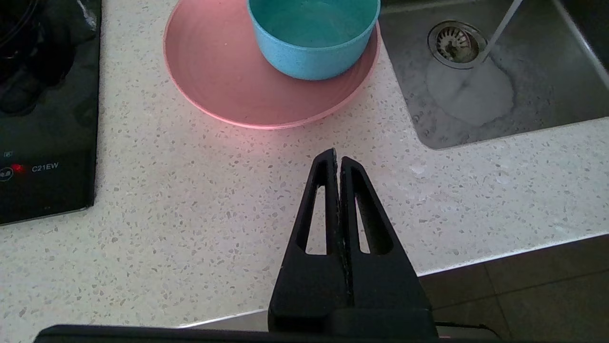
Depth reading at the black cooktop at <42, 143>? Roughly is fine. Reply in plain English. The black cooktop at <42, 143> sits 28cm from the camera.
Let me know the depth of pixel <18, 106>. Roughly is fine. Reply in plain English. In this image, the depth of pixel <18, 106> is roughly 29cm.
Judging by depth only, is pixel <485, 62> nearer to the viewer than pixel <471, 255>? No.
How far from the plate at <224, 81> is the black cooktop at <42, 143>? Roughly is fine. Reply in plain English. Between the black cooktop at <42, 143> and the plate at <224, 81>, the distance is 18cm.
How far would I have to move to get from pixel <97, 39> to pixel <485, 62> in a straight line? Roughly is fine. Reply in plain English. Going straight from pixel <97, 39> to pixel <485, 62> covers 41cm.
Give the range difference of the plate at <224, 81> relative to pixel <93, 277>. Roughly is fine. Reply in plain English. From the camera, the plate at <224, 81> is more distant than pixel <93, 277> by 5cm.
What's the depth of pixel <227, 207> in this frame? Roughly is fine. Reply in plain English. Pixel <227, 207> lies at roughly 26cm from the camera.
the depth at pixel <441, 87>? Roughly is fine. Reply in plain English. The distance between the lens and pixel <441, 87> is 31cm.
